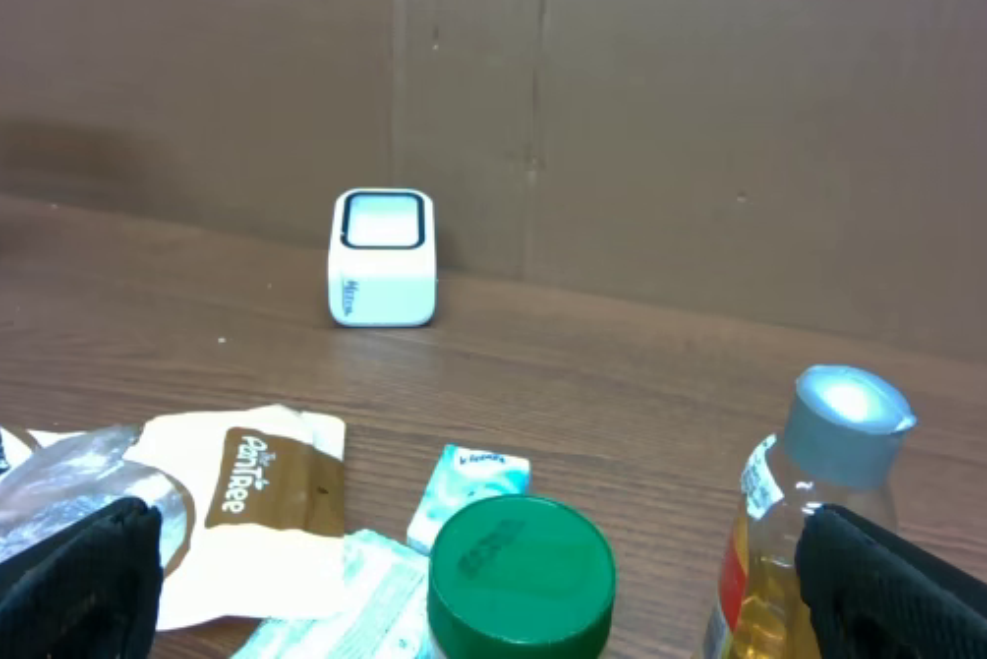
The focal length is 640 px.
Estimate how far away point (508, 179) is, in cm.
61.9
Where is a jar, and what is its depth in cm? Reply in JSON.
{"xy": [522, 573], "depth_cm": 21.5}
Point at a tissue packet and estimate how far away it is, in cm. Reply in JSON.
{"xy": [476, 475], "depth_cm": 34.3}
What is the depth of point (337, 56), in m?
0.627
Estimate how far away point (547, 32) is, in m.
0.555
